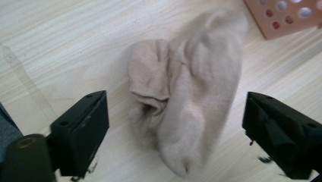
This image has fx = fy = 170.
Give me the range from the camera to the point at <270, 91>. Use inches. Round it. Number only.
8
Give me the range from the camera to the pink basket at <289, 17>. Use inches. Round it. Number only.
6
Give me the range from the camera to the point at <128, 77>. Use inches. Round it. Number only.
7
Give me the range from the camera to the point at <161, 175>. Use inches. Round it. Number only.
7
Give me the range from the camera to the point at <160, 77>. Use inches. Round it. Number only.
6
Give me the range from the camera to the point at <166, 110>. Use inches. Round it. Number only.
6
